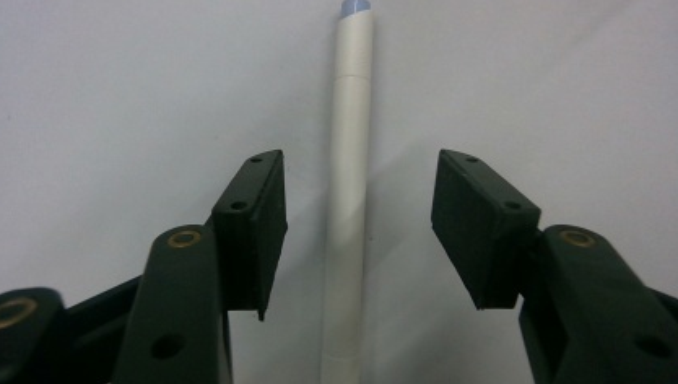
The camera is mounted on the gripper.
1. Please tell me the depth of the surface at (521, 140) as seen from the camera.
12.8 cm
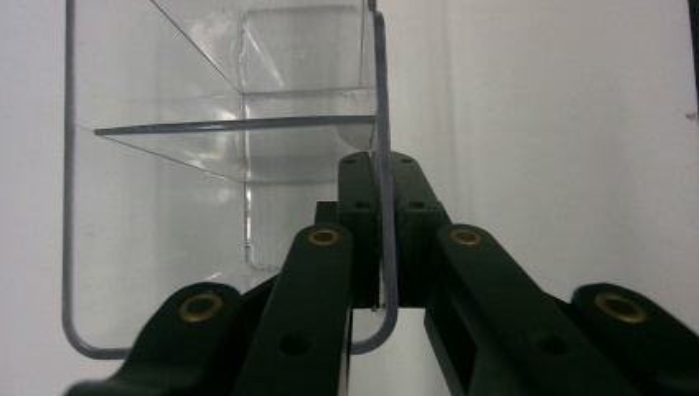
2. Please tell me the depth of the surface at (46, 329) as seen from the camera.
17.5 cm
